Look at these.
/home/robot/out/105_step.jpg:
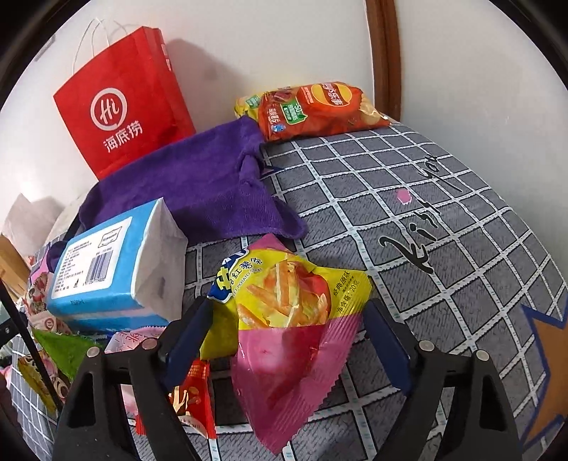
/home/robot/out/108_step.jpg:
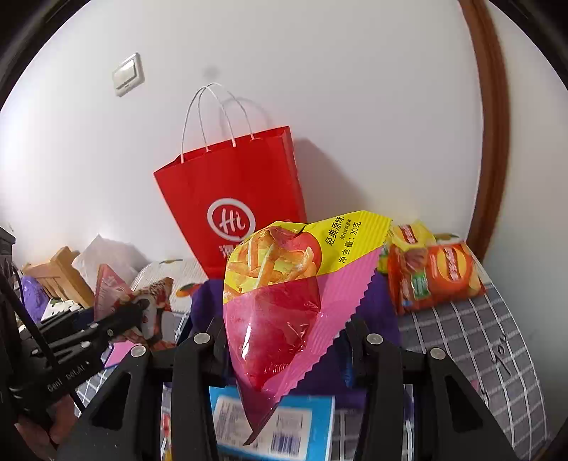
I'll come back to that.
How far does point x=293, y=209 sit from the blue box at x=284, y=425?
11.6 in
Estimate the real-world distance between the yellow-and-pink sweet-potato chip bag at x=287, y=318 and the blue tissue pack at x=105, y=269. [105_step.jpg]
5.0 in
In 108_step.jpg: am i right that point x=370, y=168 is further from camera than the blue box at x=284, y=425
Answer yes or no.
yes
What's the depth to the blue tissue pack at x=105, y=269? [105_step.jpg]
4.3 in
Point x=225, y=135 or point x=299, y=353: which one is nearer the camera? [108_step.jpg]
point x=299, y=353
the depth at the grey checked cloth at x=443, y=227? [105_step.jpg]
6.1 in
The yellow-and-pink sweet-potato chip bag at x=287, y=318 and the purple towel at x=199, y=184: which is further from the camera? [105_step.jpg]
the purple towel
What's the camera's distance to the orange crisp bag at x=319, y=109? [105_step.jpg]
10.6 in
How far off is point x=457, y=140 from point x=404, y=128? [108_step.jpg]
5.8 in
